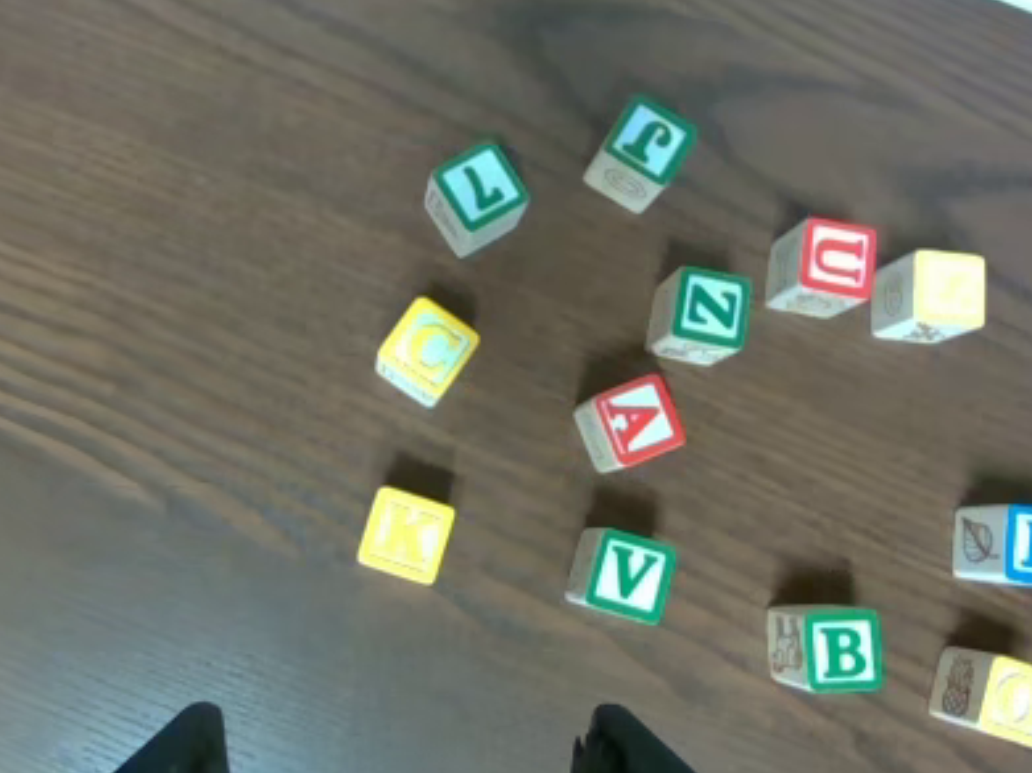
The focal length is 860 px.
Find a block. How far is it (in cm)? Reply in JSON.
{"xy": [650, 138], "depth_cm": 34.5}
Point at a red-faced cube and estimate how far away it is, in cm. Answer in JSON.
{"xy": [629, 420], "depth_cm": 33.1}
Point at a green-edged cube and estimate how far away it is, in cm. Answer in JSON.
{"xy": [698, 317], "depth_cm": 33.7}
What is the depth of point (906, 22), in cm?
39.0
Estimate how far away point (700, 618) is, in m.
0.354
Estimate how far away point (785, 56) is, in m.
0.385
